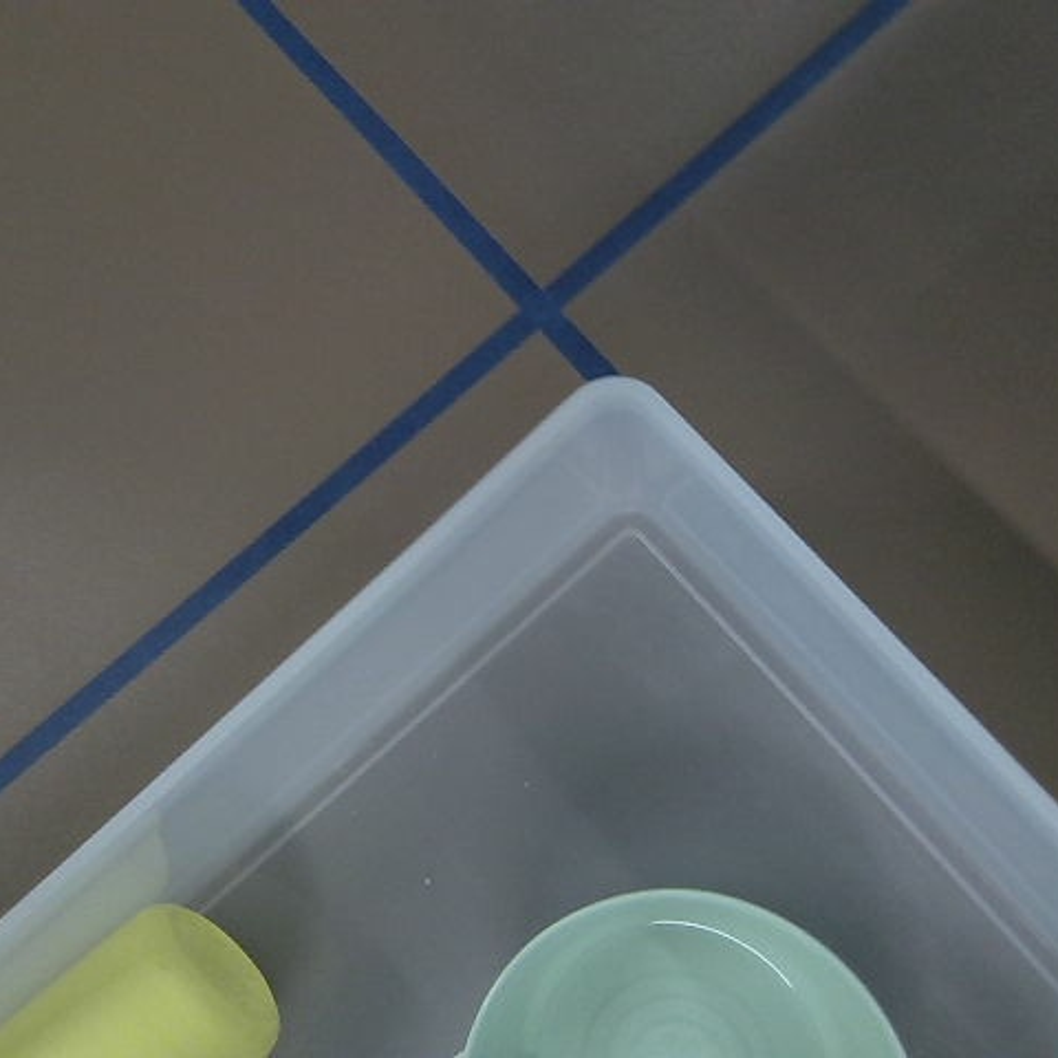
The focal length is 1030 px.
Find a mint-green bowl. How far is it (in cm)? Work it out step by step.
Location: (662, 970)
Edge pixels: (501, 974), (854, 974)
Size in the image = 854 - 501 = 353 px
Actual size ≈ 10.4 cm
Depth = focal length × actual size / size in the image = 1030 × 10.4 / 353 = 30.3 cm
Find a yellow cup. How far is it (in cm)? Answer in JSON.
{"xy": [168, 990], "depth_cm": 28.7}
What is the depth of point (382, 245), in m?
0.377
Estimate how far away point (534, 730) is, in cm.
33.5
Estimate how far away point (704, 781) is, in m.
0.321
